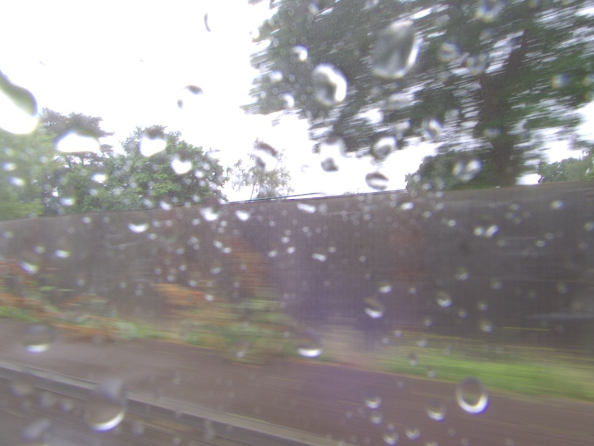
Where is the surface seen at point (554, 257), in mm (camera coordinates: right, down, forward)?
(2615, 336, 4553)

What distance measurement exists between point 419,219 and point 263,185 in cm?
7162

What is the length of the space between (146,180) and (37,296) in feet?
177

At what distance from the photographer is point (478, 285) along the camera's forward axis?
4973mm

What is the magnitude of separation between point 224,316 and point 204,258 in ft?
4.00

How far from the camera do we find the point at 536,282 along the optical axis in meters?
4.68

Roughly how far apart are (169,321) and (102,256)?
2.09 meters

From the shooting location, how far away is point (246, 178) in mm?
75605

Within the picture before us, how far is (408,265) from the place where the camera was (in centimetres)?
536

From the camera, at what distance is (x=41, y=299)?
28.9 ft

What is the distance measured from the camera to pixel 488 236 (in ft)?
16.0

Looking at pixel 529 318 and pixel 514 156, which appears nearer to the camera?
pixel 529 318

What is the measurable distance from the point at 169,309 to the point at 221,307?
1414 millimetres

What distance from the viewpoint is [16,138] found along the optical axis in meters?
15.5

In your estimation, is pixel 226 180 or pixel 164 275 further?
pixel 226 180

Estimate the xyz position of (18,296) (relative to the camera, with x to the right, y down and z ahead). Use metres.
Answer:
(-5.13, 1.31, 7.99)

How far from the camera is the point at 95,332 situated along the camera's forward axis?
22.1 ft

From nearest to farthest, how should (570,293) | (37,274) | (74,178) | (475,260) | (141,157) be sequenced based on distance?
(570,293), (475,260), (37,274), (74,178), (141,157)

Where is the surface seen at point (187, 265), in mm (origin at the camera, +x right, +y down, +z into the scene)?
(-1799, 664, 7172)

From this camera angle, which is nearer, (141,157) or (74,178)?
(74,178)

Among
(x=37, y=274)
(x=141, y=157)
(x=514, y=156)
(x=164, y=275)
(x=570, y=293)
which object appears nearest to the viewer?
(x=570, y=293)

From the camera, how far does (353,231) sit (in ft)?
18.9

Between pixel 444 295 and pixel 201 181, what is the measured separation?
6057 cm
